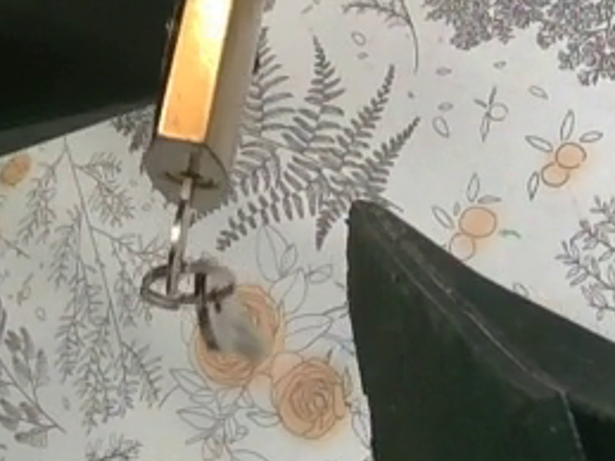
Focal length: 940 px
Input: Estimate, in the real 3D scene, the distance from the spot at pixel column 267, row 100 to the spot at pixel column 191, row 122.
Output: Approximately 10 in.
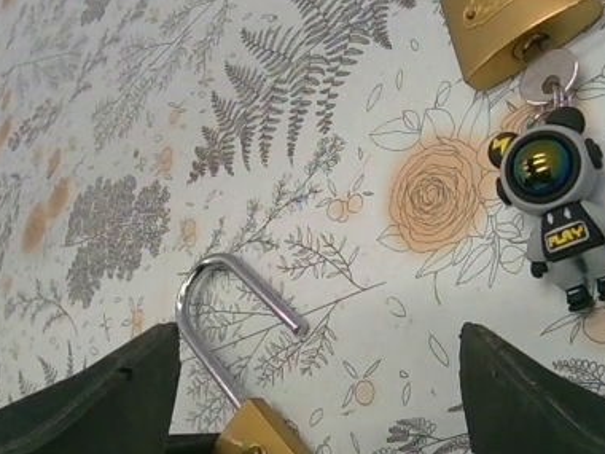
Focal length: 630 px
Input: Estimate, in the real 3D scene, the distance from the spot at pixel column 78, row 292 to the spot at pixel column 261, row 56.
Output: Approximately 8 in.
